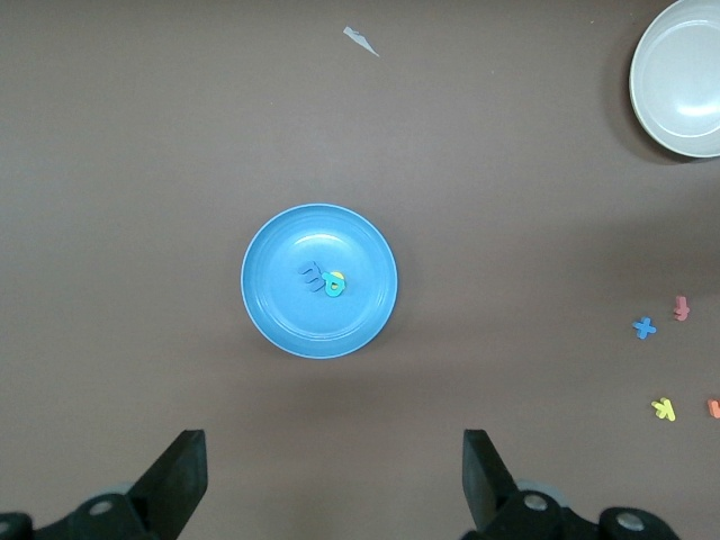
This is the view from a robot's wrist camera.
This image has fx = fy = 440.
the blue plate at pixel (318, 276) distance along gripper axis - 41 cm
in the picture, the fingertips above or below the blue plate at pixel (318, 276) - below
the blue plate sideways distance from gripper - left 5 cm
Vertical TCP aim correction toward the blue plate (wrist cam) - up
